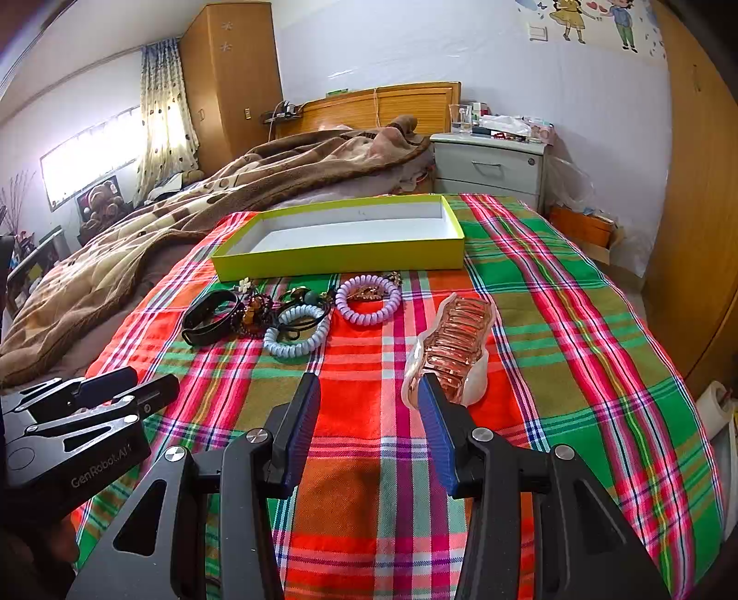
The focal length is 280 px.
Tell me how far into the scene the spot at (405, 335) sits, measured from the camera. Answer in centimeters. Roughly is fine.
21 cm
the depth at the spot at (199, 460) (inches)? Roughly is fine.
3 in
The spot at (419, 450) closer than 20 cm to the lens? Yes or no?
yes
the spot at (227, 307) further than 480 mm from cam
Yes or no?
no
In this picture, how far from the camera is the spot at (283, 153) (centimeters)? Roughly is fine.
123 cm
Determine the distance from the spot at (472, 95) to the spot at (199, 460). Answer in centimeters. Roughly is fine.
155 cm
